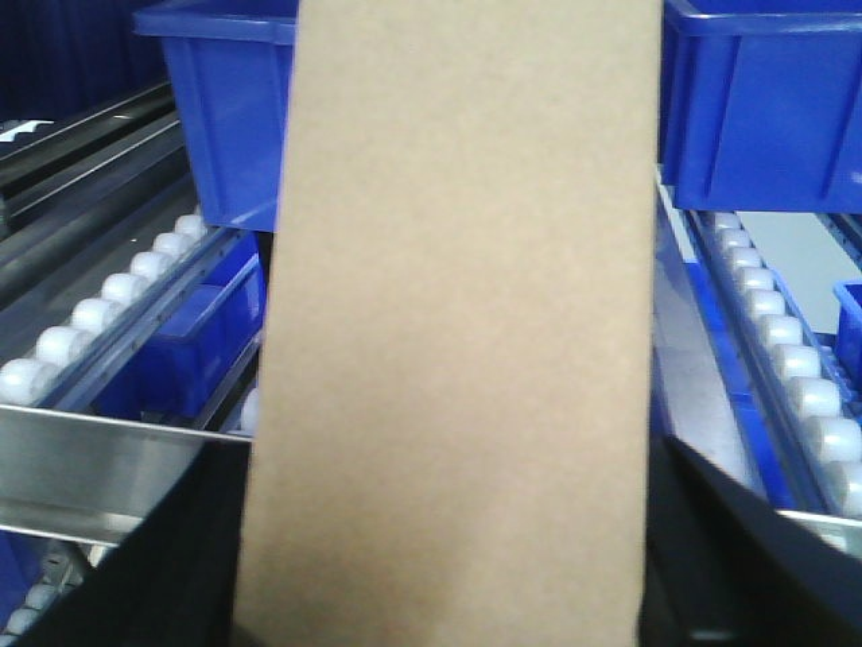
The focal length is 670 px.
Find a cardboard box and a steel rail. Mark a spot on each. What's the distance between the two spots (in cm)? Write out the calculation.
Cardboard box: pixel (451, 310), depth ≈ 8.7 cm
Steel rail: pixel (81, 460), depth ≈ 34.0 cm
Difference across the image ≈ 19.6 cm
Depth difference = 34.0 - 8.7 = 25.3 cm
Distance = √(difference across the image² + depth difference²) = √(19.6² + 25.3²) = 32.0 cm
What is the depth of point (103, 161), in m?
0.692
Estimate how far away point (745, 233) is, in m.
0.585
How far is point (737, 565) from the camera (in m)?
0.081
